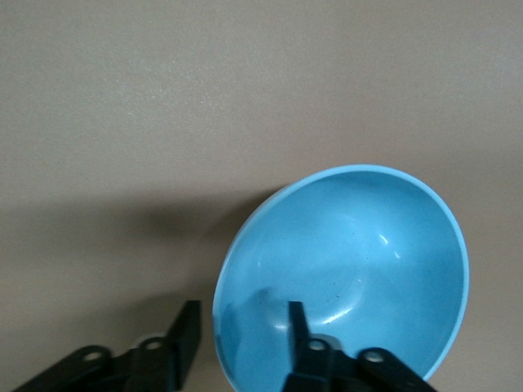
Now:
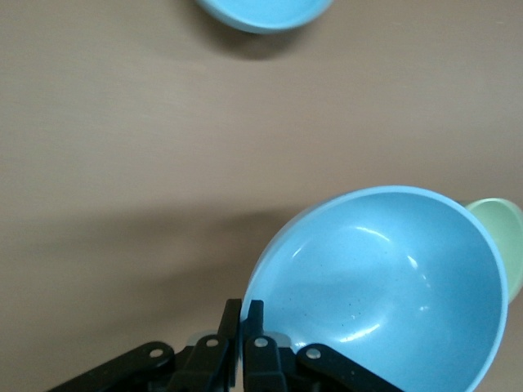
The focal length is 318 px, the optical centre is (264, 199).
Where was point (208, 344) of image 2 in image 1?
on the gripper
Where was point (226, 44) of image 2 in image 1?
out of view
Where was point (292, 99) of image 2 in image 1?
out of view
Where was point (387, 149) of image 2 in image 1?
out of view
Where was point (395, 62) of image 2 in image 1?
out of view
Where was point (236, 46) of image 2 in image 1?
out of view
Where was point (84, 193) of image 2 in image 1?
[356, 60]
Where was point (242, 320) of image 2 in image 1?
on the gripper
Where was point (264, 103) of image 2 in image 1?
out of view
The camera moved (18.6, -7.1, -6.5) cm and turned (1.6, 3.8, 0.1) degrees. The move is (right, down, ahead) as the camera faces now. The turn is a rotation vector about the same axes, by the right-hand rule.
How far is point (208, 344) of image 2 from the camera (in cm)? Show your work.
Match in image 1: it moves with the camera, so can't triangulate
Depth by eye ≈ 11.6 cm
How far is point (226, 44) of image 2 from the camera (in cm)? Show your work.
Match in image 1: out of view, so can't triangulate
Depth by eye ≈ 27.3 cm
